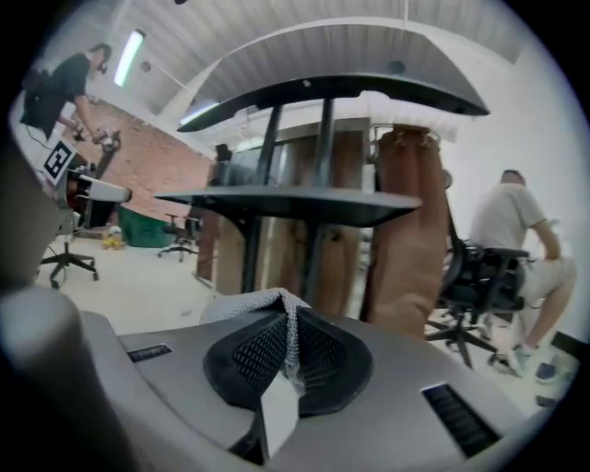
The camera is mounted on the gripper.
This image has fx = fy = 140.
Give me the depth of the grey cloth @ column 292, row 333. Answer in millimeters.
=> That's 98 millimetres.
How much is the distance from the point at column 222, row 120 to the grey cloth @ column 292, row 333? Answer in millimeters.
=> Best guess: 753 millimetres.
So how far away from us is the point at column 195, row 300 in this picture? Answer in millimeters.
=> Somewhere near 876 millimetres.
